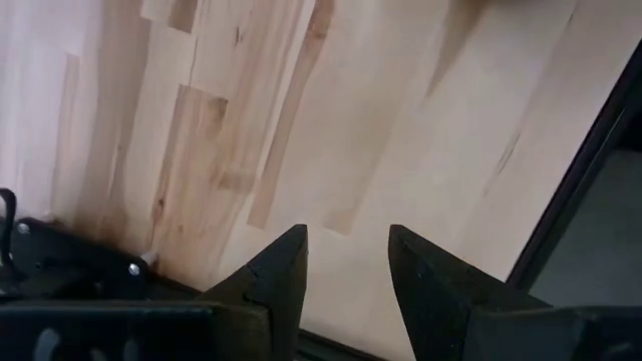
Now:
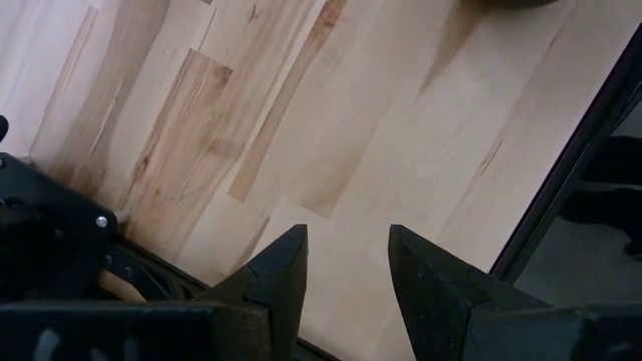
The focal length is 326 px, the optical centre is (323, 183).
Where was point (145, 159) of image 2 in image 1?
[161, 201]
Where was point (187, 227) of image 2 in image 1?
[214, 259]
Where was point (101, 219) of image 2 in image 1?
[133, 267]
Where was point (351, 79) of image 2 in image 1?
[353, 92]
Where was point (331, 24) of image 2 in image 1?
[322, 35]
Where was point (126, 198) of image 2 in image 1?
[151, 239]
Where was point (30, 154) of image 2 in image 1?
[51, 211]
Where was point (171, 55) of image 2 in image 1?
[162, 94]
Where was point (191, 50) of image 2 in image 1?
[181, 86]
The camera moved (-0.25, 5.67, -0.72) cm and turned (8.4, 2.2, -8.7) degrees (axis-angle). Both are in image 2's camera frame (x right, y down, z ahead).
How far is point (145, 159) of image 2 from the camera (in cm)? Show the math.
Match in image 1: (161, 201)
Lens distortion: small
Without the rotation = (161, 201) rotated by (-8.4, -2.2, 8.7) degrees = (138, 224)
Shift in y = 224 - 159 = 65 px
Pixels from centre = 224 - 183 = 41 px
Depth = (focal length × move down - pixels from centre × move ahead) / shift = (326 × 5.67 - 41 × (-0.72)) / 65 = (1848.42 - (-29.52)) / 65 = 1877.94 / 65 = 28.9 cm
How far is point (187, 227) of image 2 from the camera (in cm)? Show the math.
Match in image 1: (214, 259)
Lens distortion: small
Without the rotation = (214, 259) rotated by (-8.4, -2.2, 8.7) degrees = (180, 293)
Shift in y = 293 - 227 = 66 px
Pixels from centre = 293 - 183 = 110 px
Depth = (focal length × move down - pixels from centre × move ahead) / shift = (326 × 5.67 - 110 × (-0.72)) / 66 = (1848.42 - (-79.2)) / 66 = 1927.62 / 66 = 29.2 cm
